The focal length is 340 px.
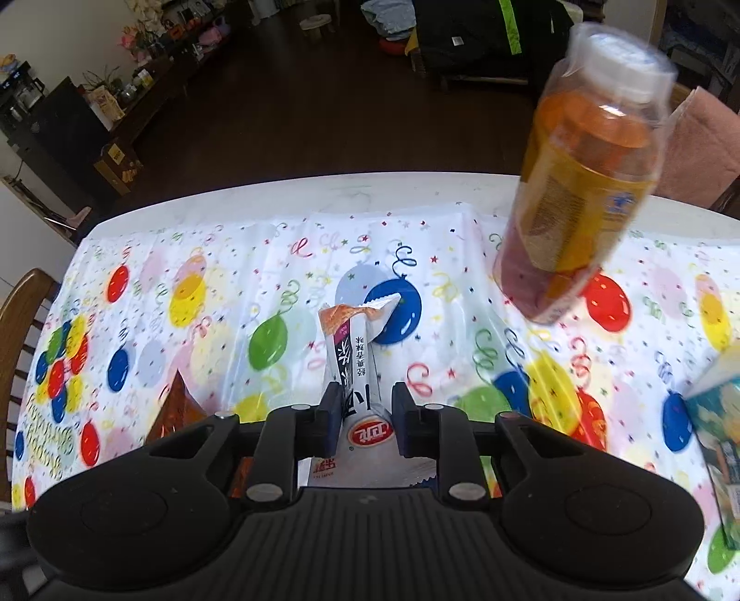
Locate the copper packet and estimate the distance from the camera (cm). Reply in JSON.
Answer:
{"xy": [174, 407], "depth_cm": 18.1}

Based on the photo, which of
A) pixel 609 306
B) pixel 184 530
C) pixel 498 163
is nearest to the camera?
pixel 184 530

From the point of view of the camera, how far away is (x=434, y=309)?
0.240 meters

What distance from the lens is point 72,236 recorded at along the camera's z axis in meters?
1.549

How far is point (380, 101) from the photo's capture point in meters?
1.498

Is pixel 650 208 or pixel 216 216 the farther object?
pixel 216 216

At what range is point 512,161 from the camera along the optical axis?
117.9cm

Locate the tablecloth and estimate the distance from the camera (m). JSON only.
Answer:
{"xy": [463, 259], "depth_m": 0.244}

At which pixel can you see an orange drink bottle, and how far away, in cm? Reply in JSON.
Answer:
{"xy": [583, 185], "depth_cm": 11.5}

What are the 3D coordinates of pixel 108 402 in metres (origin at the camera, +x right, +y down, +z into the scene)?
(-0.253, 0.093, 0.262)

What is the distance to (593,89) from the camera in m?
0.090

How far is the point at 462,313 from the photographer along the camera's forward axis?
0.761 ft

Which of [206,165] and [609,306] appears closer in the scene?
[609,306]

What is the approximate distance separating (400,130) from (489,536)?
1549mm

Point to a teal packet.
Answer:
(722, 416)

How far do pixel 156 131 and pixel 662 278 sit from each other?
281.1 centimetres

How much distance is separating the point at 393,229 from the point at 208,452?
0.236m

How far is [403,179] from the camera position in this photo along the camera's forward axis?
0.300 meters

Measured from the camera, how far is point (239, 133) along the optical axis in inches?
64.19

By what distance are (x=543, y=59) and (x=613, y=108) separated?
4.959ft

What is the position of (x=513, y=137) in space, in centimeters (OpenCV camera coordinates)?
(62.1, -71.5, 123.4)
